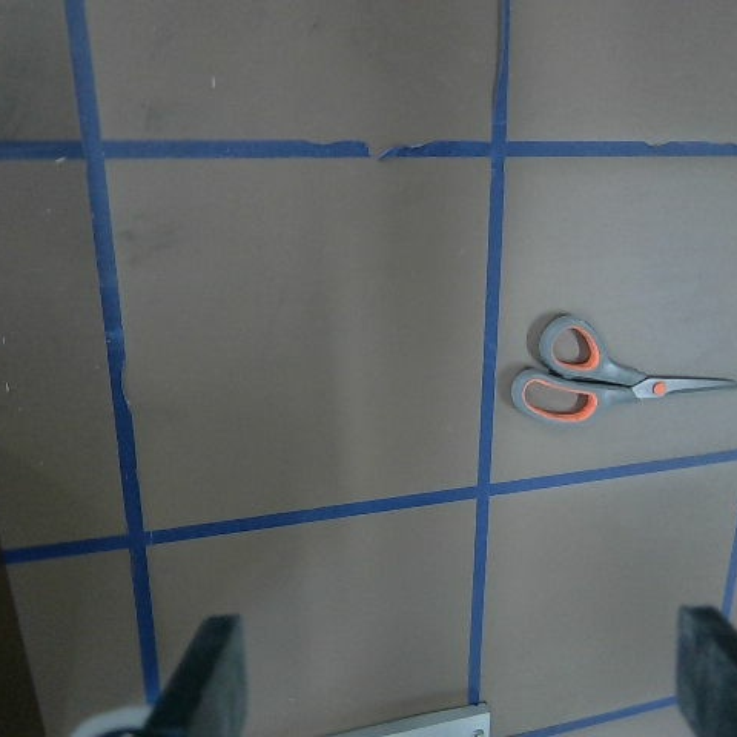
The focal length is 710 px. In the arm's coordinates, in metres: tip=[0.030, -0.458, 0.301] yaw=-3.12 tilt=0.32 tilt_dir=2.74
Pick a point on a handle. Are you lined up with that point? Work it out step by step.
Handle: at (594, 367)
Spot straight below the gripper: (280, 357)
Gap right in the picture ≈ 0.218 m
Gap up in the picture ≈ -0.026 m
Picture right, in the arm's axes = (cos(yaw), sin(yaw)) = (cos(-3.12), sin(-3.12)) = (-1.000, -0.022)
Picture up, in the arm's axes = (-sin(yaw), cos(yaw)) = (0.022, -1.000)
Move = gap right * picture right + gap up * picture up = 0.218 * (-1.000, -0.022) + (-0.026) * (0.022, -1.000) = (-0.219, 0.021) m
Goal = tip + move = (0.030, -0.458) + (-0.219, 0.021) = (-0.189, -0.437) m
Distance to move = sqrt((-0.219)^2 + 0.021^2) = 0.220 m
Lined up (within 0.02 m)? 0.220 >= 0.02, so no
